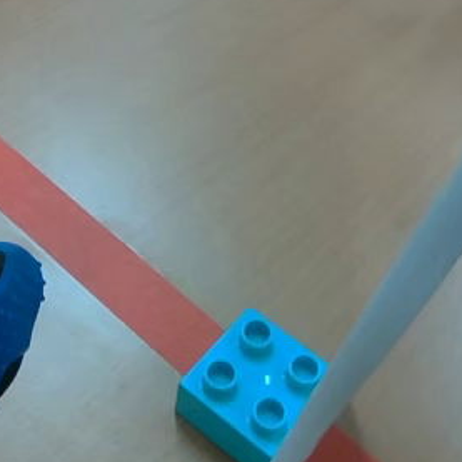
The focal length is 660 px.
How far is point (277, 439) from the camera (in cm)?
16.3
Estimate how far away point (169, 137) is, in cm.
23.5
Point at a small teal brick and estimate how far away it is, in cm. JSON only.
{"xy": [242, 396], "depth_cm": 16.8}
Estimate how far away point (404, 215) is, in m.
0.23
